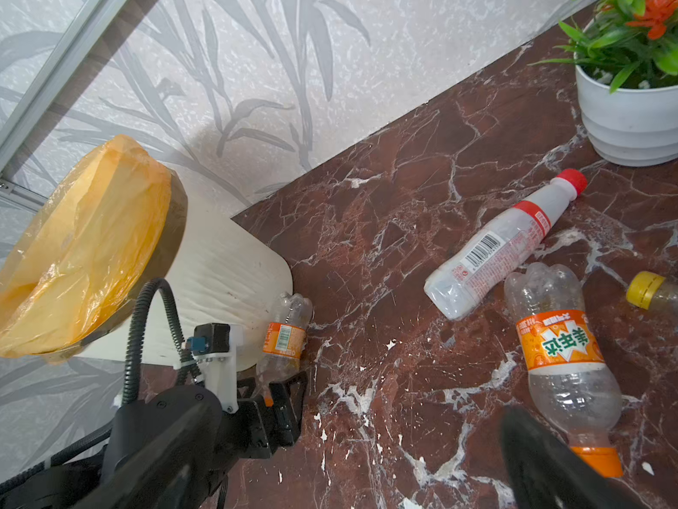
- Straight-line from the fingertips, is the flowerpot at most 50 centimetres away?
= yes
- Is the orange-label bottle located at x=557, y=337 to be moved right or left in the image to line up with the gripper, which stays still?
= left
- The flowerpot won't move. To reach it, does the orange-label bottle go up or down in the image?
= up
